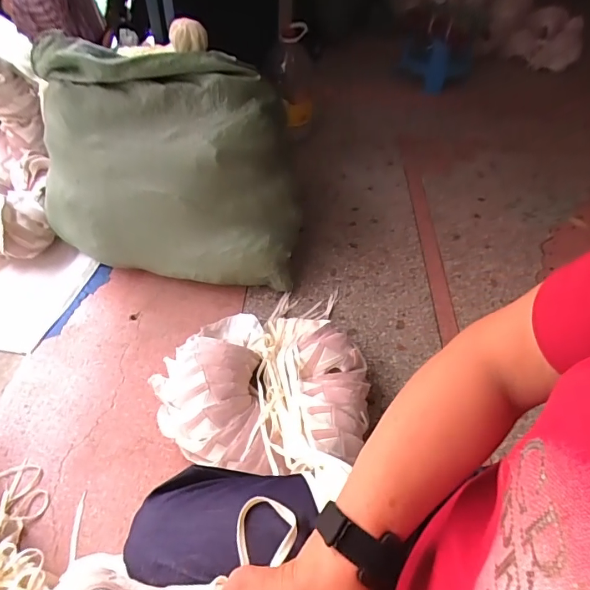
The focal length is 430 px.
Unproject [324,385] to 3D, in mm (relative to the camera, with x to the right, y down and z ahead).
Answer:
(61, 185, 876)

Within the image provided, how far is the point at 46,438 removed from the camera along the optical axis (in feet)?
2.958

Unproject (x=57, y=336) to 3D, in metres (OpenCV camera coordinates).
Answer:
(-0.609, 0.106, 1.095)

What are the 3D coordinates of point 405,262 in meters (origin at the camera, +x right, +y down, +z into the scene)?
(0.351, -0.103, 1.359)

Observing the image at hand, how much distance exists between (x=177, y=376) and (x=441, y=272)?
34.86 inches

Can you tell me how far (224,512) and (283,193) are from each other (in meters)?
0.909

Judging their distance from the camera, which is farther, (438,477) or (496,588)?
(438,477)

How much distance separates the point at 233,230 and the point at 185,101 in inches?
12.35

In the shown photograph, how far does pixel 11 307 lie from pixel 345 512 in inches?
54.41

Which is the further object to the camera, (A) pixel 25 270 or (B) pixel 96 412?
(A) pixel 25 270

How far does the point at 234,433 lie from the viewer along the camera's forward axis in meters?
0.796

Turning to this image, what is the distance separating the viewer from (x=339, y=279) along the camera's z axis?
129.2 cm

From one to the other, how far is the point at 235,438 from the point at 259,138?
0.740 m

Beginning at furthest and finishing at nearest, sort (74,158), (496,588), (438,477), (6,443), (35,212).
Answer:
(35,212) > (74,158) > (6,443) > (438,477) > (496,588)

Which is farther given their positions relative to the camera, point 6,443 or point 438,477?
point 6,443

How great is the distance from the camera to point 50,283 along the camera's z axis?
1327mm

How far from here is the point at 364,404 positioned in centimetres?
88.1

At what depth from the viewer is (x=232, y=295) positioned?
119.9cm

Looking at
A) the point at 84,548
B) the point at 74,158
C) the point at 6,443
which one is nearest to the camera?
the point at 84,548

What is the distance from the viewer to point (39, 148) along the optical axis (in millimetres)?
1342

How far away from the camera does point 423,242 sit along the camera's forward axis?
4.711 ft

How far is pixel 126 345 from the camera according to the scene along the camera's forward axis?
1077 mm

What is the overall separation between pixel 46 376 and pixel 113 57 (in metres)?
0.736
